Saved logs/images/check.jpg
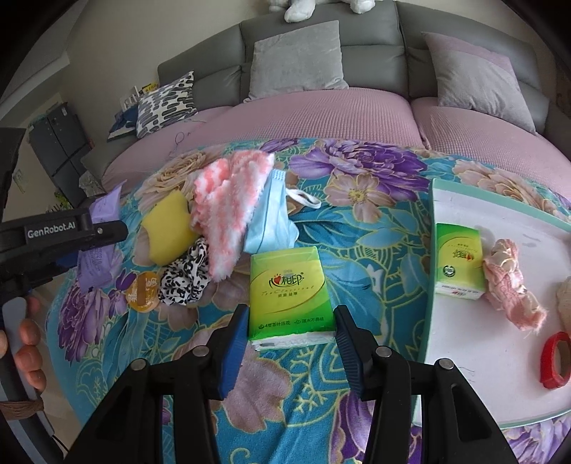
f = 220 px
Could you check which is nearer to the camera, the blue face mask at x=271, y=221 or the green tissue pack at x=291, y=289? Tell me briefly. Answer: the green tissue pack
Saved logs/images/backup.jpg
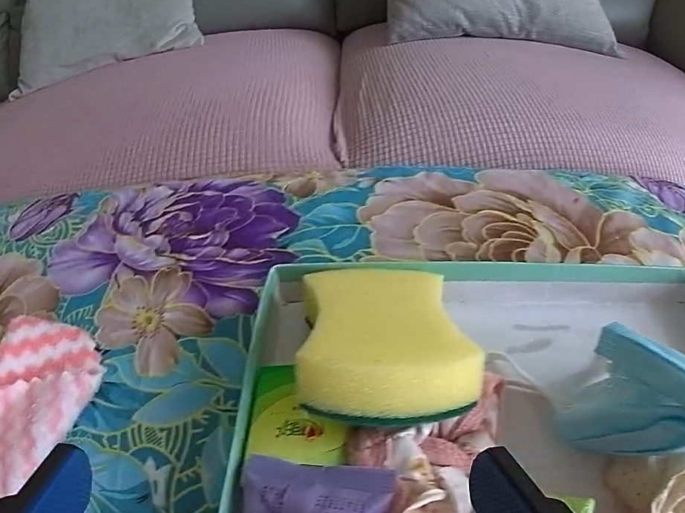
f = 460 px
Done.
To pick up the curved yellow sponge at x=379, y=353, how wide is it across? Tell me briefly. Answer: Best guess: 0.074 m.
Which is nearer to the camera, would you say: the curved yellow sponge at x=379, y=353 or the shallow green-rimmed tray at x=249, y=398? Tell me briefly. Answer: Looks like the curved yellow sponge.
